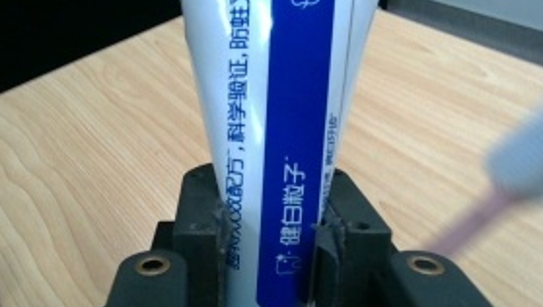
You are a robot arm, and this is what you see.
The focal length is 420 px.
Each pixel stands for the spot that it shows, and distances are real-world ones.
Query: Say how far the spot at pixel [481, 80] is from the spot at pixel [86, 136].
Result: 0.323 m.
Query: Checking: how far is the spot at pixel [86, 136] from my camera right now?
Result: 0.329 m.
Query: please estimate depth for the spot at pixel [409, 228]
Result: 0.259 m.
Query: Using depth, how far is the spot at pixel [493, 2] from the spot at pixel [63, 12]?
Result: 1.402 m.
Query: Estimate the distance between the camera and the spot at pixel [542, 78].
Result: 0.363 m.
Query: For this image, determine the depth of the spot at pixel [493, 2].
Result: 1.505 m.
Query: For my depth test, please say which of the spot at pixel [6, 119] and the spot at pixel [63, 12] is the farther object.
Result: The spot at pixel [63, 12].
